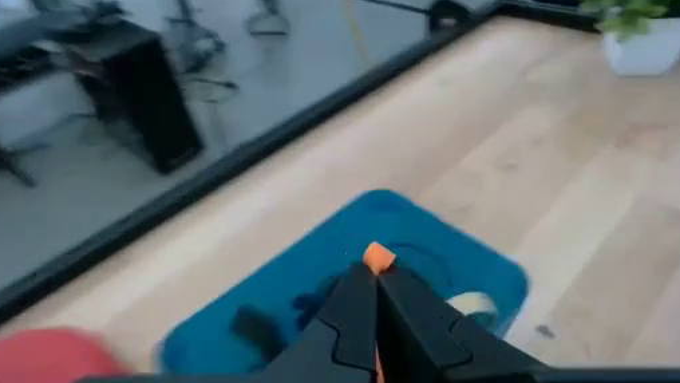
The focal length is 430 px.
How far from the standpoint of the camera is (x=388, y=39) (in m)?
2.701

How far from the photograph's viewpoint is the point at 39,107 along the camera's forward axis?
100.25 inches

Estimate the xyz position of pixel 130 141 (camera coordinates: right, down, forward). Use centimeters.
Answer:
(-94.8, -22.7, 193.5)

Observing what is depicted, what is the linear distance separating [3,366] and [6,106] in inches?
118.66

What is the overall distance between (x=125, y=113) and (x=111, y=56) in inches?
9.21

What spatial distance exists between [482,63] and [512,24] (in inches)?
5.05

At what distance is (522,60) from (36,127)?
2663 mm

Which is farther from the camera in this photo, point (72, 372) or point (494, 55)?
point (494, 55)

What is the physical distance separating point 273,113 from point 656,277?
2.014 meters

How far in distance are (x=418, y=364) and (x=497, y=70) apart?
542mm

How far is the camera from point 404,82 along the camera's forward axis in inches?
21.67

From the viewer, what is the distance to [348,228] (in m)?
0.325

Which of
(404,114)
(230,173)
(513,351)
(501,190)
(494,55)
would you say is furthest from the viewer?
(494,55)

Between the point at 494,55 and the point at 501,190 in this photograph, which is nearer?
the point at 501,190

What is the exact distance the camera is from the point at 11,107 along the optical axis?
257.6 centimetres

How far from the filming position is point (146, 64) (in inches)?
64.46

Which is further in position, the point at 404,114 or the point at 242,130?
the point at 242,130

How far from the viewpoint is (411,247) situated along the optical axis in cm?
30.5

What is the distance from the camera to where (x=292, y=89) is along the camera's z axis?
2.362 metres

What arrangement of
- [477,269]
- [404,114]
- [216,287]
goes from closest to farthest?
[477,269], [216,287], [404,114]

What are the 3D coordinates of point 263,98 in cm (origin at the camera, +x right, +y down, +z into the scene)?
(-41.3, -49.7, 232.1)

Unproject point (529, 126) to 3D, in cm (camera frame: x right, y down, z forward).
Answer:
(19.6, -6.7, 45.3)

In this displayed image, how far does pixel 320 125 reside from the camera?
19.57 inches
